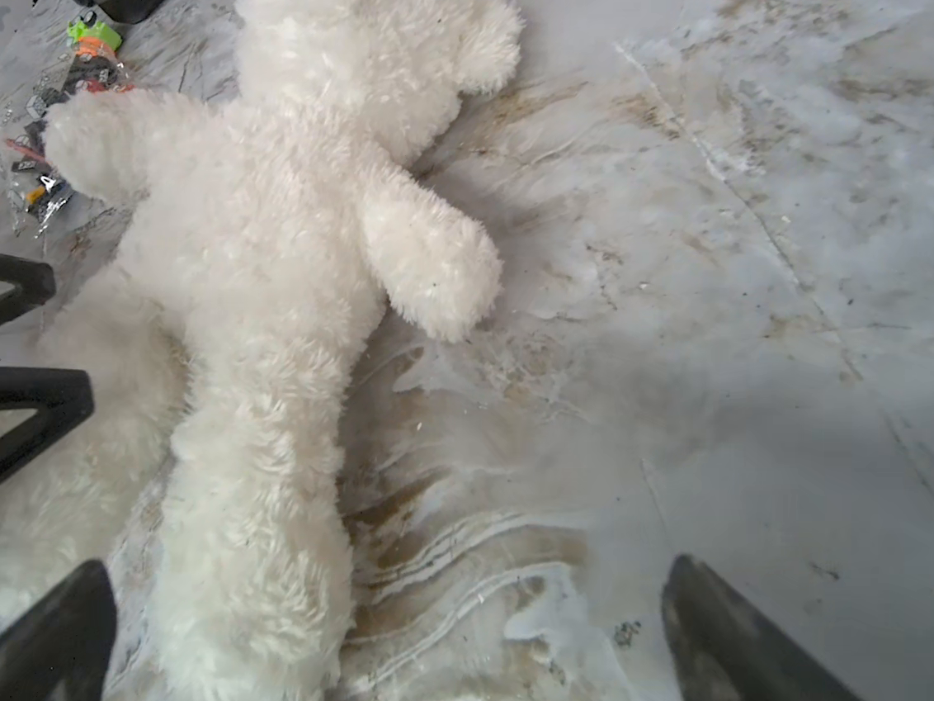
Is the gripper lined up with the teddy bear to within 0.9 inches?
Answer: No
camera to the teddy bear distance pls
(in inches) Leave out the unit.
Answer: 8.5
